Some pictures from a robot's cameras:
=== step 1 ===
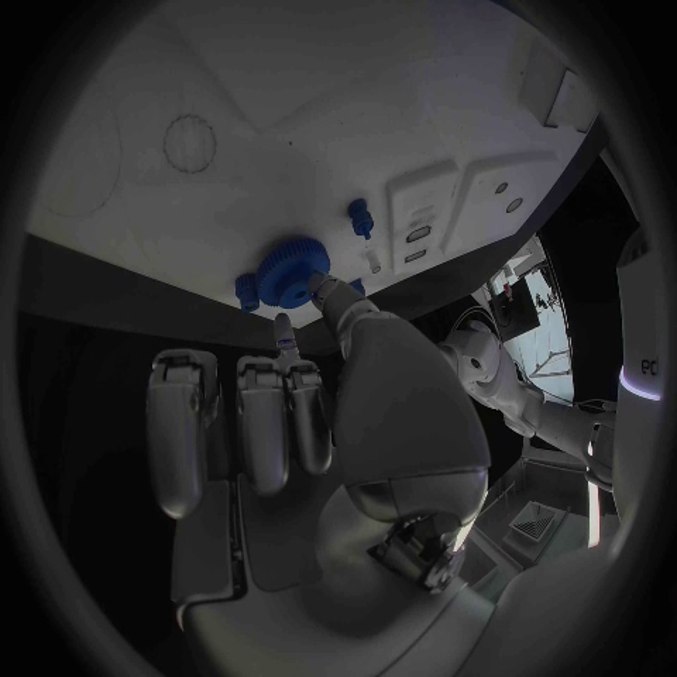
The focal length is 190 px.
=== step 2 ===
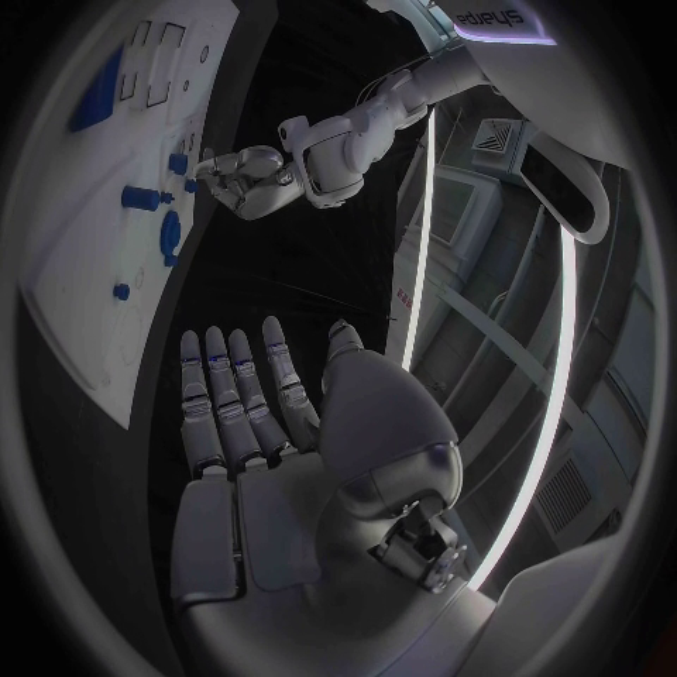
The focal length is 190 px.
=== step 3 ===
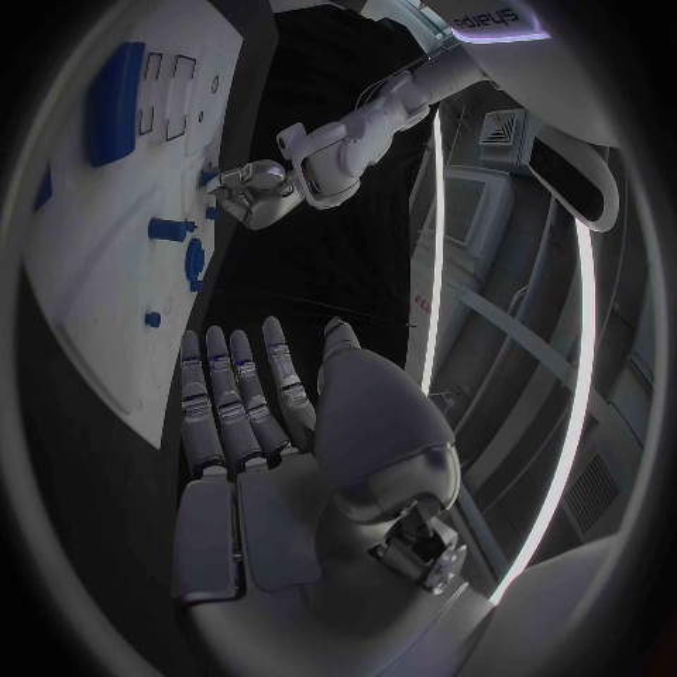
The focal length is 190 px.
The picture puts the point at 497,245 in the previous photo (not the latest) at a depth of 68.1in.
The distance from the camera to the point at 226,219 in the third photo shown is 17.8in.
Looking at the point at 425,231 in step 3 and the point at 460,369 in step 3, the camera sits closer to the point at 460,369 in step 3.
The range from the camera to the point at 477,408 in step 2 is 73.2in.
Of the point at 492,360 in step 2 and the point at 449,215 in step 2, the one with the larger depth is the point at 449,215 in step 2.
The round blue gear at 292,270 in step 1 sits 5.2in from the camera.
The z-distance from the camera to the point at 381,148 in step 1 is 3.1in.
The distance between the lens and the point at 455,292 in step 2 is 78.5in.
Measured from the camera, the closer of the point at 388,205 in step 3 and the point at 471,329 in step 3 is the point at 388,205 in step 3.
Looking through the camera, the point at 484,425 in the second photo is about 65.9in away.
